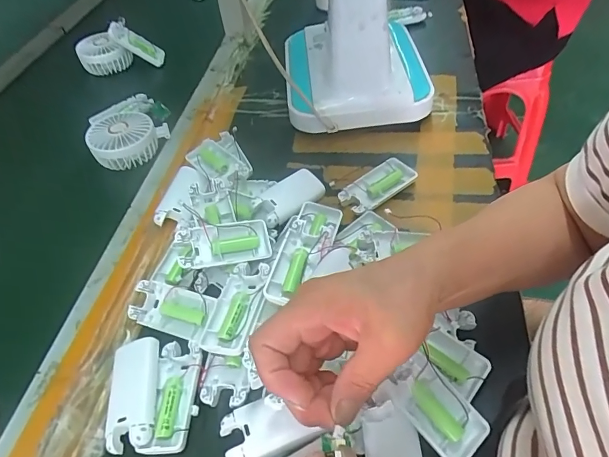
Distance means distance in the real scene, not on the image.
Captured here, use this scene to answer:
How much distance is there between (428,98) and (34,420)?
0.555 meters

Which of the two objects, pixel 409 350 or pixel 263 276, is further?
pixel 263 276

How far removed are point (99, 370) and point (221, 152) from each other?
299 millimetres

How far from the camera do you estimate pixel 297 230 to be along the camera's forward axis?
429 mm

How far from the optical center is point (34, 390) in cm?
37.4

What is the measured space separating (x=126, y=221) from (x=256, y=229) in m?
0.173

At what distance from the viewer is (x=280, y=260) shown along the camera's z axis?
41.1 centimetres

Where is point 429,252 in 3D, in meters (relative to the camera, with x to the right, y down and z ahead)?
(0.076, 0.015, 0.257)

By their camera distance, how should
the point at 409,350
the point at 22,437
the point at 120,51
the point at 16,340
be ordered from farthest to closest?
the point at 16,340, the point at 120,51, the point at 22,437, the point at 409,350

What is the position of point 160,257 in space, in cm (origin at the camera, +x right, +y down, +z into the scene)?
(-16.6, 3.3, 48.7)

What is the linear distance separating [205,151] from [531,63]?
1.017m

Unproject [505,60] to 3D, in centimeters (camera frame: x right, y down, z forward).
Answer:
(51.5, -43.0, 108.2)

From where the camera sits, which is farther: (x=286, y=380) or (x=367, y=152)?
(x=367, y=152)

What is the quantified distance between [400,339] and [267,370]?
2.79 inches

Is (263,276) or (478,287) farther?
(263,276)

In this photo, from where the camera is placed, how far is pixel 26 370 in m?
1.034

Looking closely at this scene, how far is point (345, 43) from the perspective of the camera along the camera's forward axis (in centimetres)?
51.7

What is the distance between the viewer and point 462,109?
0.593 meters

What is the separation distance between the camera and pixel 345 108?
1.828 ft

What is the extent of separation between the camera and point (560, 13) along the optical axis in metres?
1.054

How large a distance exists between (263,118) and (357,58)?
0.568 feet

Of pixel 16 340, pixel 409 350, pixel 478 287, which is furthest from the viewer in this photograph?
pixel 16 340

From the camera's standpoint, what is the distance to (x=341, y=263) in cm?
40.9
